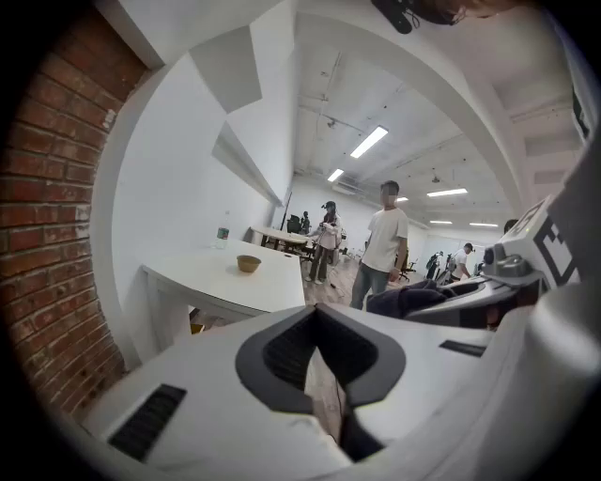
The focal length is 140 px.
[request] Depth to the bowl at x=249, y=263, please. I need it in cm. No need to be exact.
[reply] 59 cm
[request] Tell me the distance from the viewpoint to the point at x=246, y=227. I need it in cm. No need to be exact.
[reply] 210 cm
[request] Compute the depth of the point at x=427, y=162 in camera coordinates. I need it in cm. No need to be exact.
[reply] 241 cm
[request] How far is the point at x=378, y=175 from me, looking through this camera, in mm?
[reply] 3822 mm
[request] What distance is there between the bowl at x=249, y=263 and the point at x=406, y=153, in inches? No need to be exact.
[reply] 145 in
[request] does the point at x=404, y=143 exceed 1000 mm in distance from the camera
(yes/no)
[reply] yes
